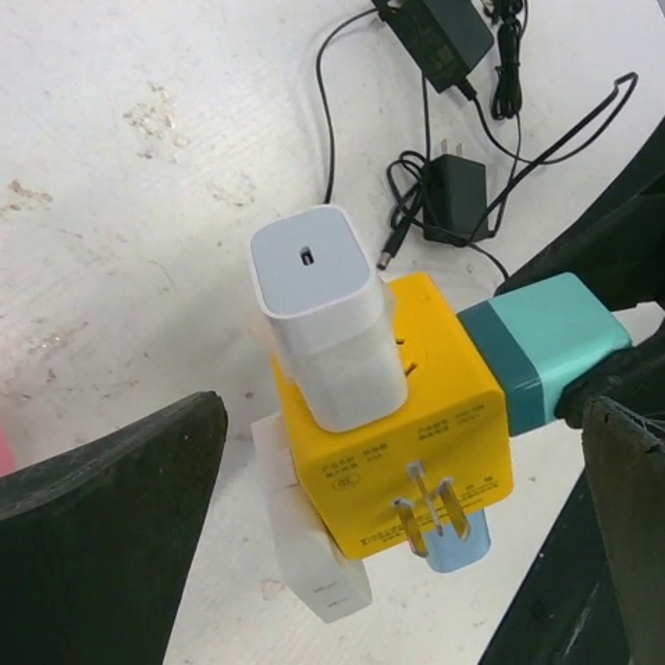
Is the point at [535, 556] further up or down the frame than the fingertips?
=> Down
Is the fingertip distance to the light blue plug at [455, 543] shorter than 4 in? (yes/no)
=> Yes
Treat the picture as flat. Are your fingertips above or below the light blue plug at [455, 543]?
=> Above
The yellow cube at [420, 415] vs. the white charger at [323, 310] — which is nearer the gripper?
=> The yellow cube
